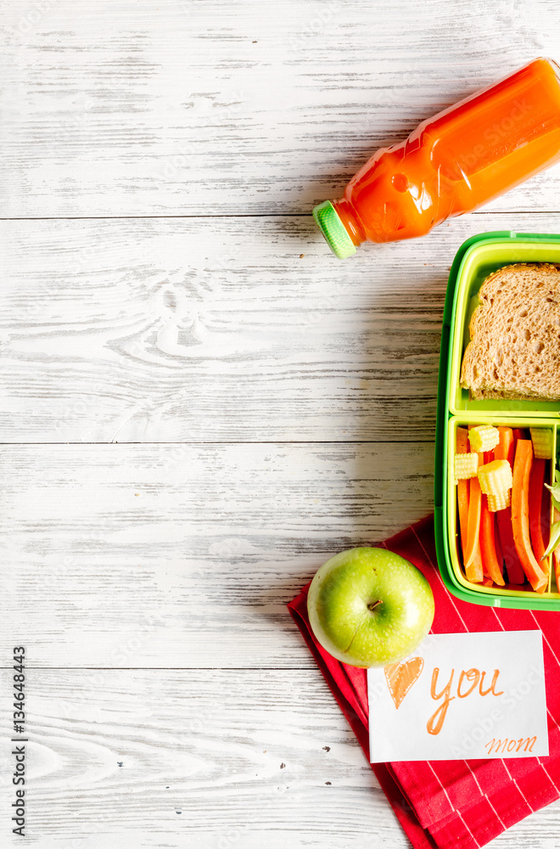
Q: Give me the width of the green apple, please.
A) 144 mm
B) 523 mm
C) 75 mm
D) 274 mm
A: C
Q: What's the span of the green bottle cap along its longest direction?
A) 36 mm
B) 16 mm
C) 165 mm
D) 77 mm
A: A
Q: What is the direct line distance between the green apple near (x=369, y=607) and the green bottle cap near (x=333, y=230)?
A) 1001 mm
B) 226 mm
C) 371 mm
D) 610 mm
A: B
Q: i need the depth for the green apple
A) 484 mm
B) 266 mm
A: A
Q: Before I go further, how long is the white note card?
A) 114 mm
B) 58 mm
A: A
